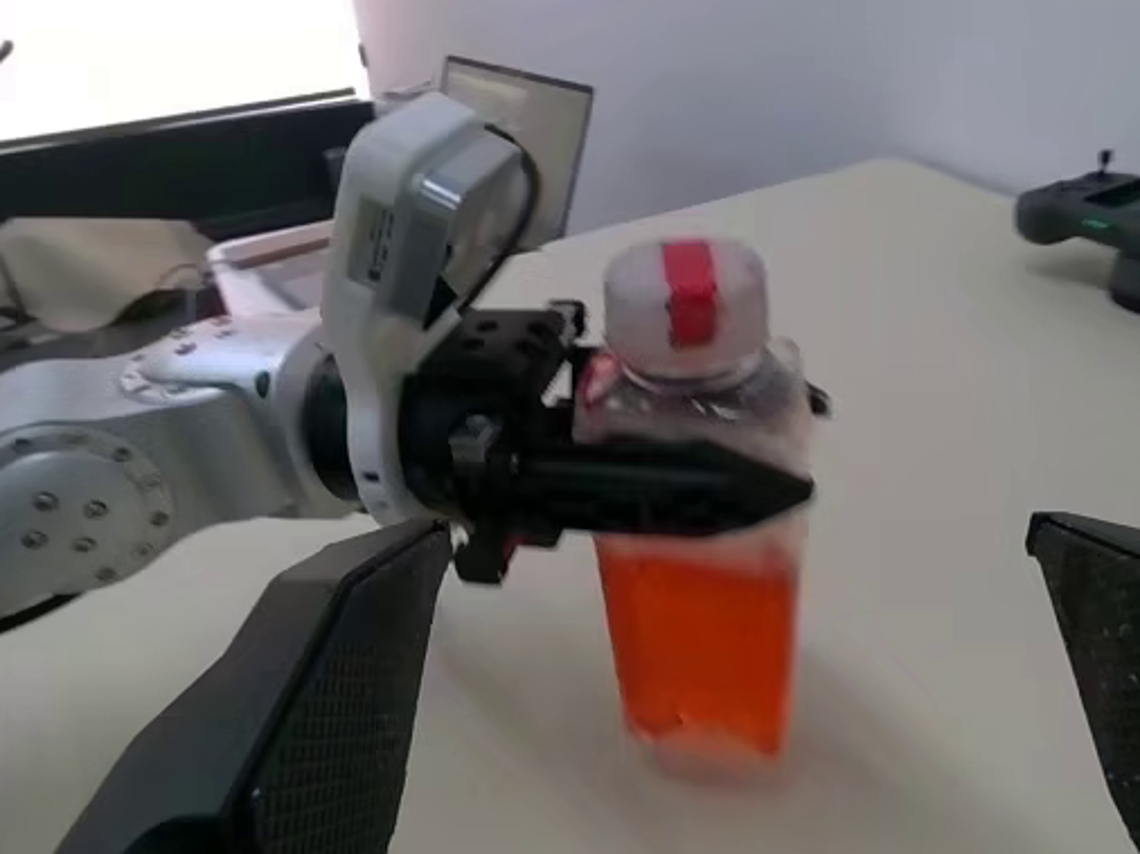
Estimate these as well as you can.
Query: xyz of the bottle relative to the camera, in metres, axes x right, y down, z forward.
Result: 0.009, -0.023, 0.213
